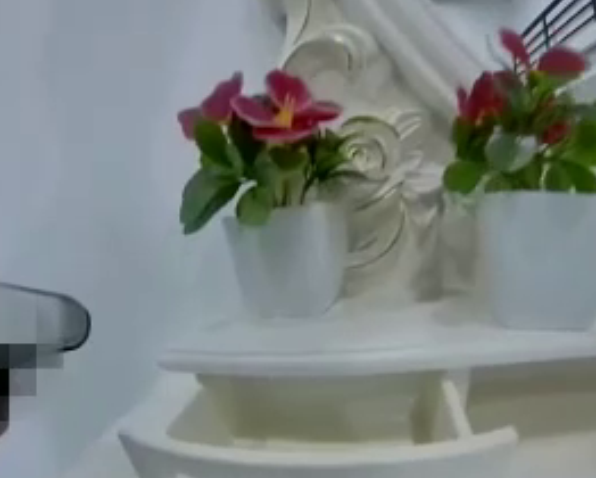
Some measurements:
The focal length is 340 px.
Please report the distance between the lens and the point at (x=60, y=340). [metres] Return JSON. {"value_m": 0.139}
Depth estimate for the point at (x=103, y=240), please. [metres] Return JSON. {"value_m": 0.366}
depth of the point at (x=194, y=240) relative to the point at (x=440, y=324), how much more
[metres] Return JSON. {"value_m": 0.171}
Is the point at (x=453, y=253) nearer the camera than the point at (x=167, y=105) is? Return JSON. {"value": true}
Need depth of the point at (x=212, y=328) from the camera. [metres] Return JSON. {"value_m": 0.215}
